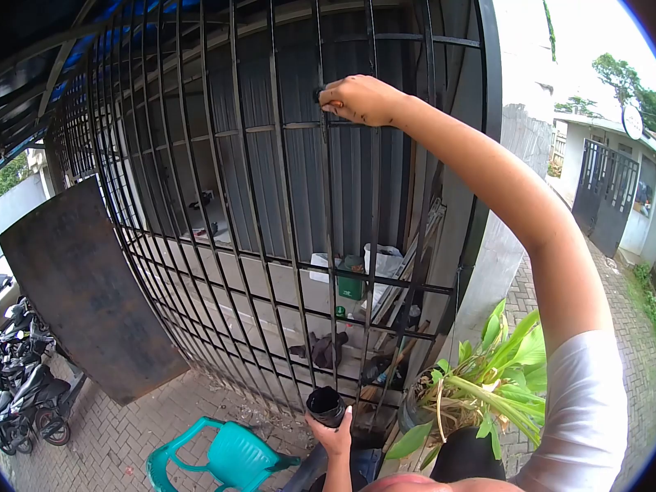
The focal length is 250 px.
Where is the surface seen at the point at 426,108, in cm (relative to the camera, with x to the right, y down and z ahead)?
(13.3, -18.4, 28.4)

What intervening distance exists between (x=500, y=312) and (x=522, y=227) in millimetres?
549

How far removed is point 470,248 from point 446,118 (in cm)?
34.0

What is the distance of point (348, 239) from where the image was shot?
2296mm

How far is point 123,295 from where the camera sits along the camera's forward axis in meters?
1.26

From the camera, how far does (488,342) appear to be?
1.934 ft

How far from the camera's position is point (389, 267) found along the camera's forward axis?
2.09 metres

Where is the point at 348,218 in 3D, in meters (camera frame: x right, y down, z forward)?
(0.185, -0.244, 2.218)

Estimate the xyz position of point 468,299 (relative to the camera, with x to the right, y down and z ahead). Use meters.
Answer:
(0.433, 0.161, 0.674)

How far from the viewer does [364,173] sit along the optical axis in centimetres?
203.4

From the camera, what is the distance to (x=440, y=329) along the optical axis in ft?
2.17

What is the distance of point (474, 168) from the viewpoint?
0.24 metres

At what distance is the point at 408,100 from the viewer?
0.30 m

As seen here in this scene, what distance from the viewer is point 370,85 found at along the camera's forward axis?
0.32 meters
